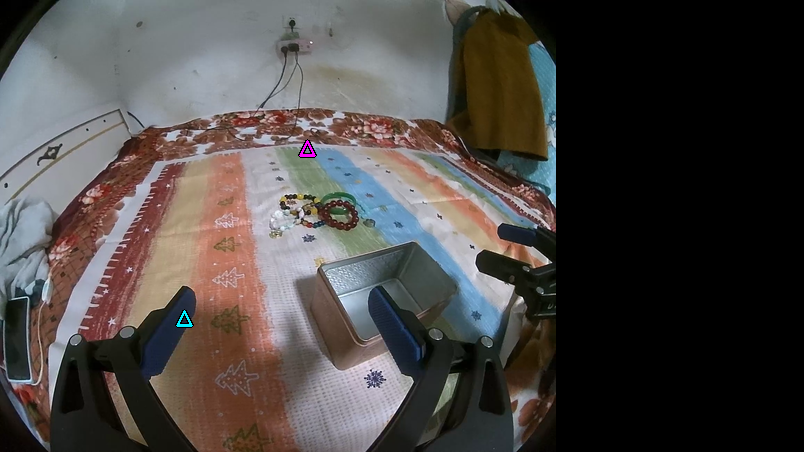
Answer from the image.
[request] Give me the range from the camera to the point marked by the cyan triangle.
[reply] Somewhere near 9.1 cm.
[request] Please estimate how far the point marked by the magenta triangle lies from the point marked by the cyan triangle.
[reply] That's roughly 72.7 cm.
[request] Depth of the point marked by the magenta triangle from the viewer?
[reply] 72.2 cm.
